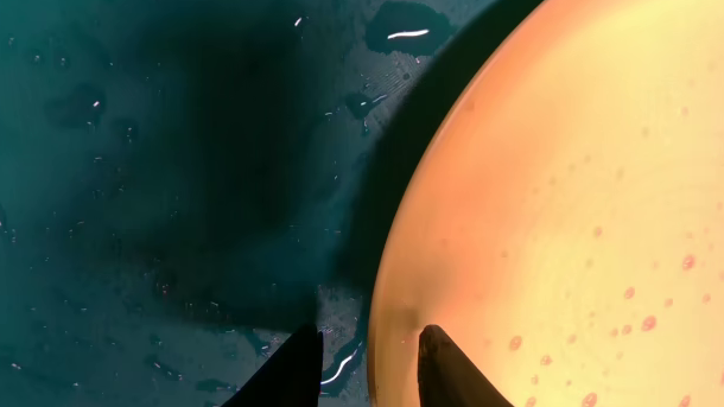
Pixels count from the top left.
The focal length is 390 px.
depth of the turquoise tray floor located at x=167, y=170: About 3 inches
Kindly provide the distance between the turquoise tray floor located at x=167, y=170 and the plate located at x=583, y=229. About 4 inches
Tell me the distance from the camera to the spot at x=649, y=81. About 4 inches
